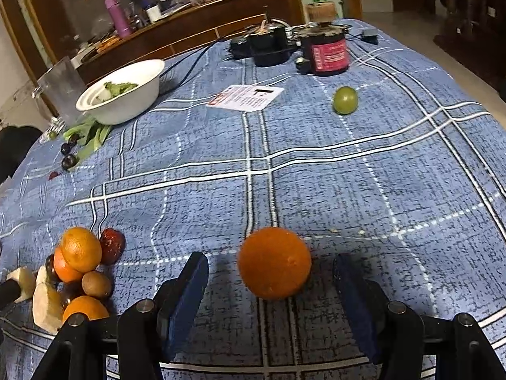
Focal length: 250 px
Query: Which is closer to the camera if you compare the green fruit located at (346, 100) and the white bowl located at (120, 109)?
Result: The green fruit is nearer the lens.
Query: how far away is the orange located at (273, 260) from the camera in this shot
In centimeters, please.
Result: About 10.6 centimeters.
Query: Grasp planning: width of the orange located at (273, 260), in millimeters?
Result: 33 millimeters
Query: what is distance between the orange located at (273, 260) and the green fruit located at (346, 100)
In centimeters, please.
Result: Looks like 15.9 centimeters.
